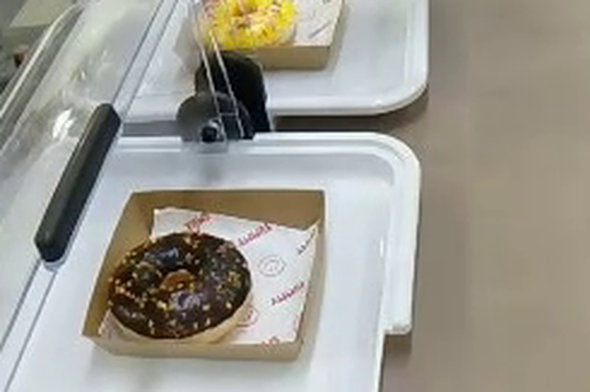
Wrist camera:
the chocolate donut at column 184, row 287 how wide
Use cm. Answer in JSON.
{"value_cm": 9.0}
